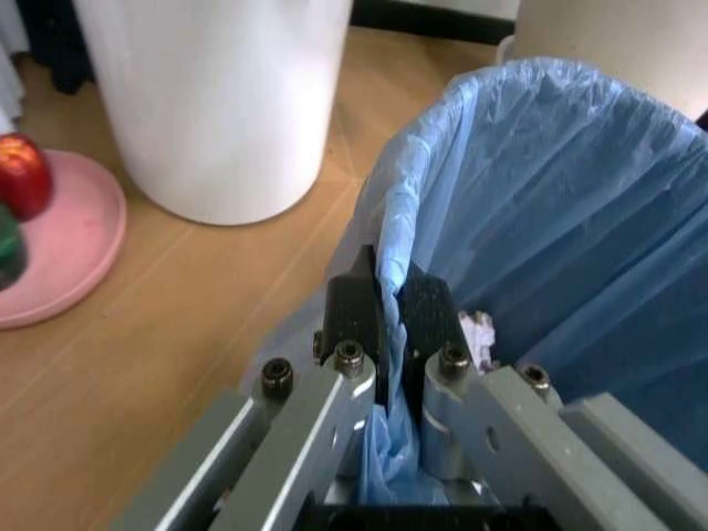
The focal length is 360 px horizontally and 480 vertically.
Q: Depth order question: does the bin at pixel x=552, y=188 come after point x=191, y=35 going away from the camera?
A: no
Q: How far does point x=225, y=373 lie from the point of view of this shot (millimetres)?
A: ~450 mm
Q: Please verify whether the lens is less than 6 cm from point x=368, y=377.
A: no
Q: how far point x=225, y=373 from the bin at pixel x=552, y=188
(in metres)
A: ~0.393 m
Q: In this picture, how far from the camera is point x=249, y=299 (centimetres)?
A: ~50.6 cm
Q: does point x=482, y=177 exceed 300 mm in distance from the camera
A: no
